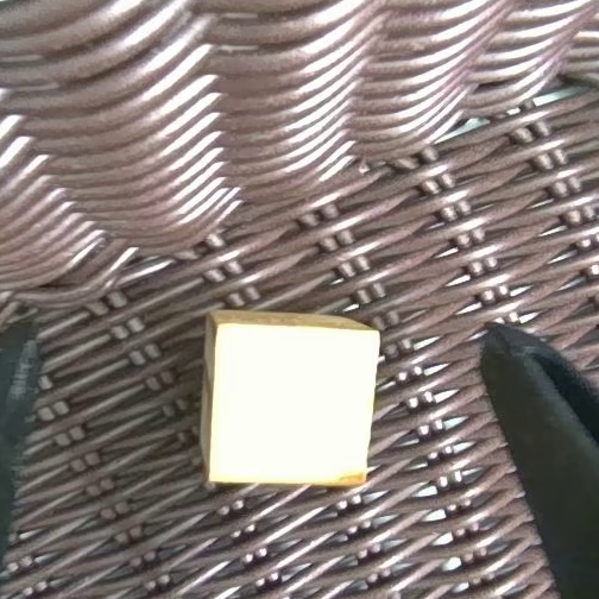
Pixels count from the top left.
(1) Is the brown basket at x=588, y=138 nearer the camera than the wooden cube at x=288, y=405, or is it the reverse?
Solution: the wooden cube
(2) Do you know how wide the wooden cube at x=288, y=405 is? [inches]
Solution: 1.1 inches
